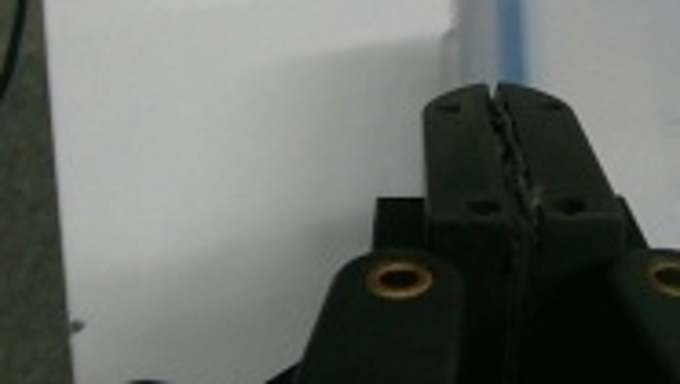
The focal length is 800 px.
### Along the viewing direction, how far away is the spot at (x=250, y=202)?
8 inches

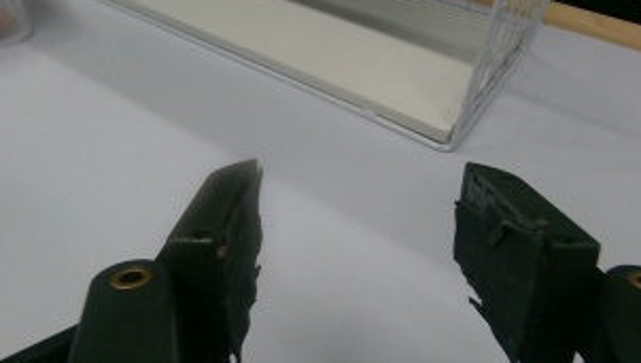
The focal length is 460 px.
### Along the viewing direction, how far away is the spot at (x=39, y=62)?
14 inches

